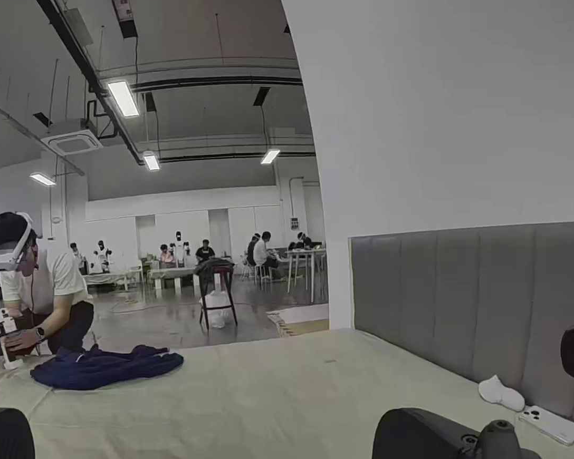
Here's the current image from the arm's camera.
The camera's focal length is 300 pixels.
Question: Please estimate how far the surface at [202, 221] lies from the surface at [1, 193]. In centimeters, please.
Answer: 632.8 centimeters

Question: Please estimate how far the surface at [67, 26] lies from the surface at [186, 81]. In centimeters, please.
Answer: 224.7 centimeters

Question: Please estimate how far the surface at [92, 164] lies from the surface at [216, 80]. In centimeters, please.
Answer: 487.0 centimeters

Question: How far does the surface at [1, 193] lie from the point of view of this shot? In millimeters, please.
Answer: 6011 millimeters

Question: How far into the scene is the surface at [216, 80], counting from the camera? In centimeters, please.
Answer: 467.8 centimeters

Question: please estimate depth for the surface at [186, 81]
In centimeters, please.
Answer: 450.6 centimeters

